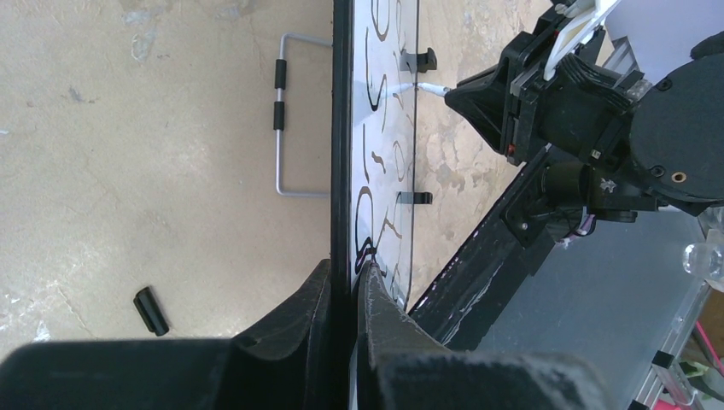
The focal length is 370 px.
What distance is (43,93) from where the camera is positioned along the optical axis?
0.878 feet

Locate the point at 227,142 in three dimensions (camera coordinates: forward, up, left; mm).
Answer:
(329, 59, 126)

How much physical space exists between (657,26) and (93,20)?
2.371 feet

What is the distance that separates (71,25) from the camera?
0.895 ft

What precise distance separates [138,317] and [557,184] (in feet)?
1.634

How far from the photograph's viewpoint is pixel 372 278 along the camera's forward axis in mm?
120

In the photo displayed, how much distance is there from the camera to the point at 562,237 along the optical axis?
0.544 metres

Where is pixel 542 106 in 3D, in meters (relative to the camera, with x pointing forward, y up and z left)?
(0.237, 0.066, -0.113)

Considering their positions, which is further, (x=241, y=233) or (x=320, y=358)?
(x=241, y=233)

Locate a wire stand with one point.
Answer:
(279,116)

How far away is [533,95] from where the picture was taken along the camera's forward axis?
8.77 inches

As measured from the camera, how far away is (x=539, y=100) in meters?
0.230

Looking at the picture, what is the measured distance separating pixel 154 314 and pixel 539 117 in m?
0.333

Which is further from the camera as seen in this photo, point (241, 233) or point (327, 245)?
point (327, 245)

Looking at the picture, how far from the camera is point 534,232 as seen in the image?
51.6 cm

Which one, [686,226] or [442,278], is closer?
[442,278]

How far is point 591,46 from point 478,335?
1.196 ft

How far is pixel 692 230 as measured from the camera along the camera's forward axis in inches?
29.24
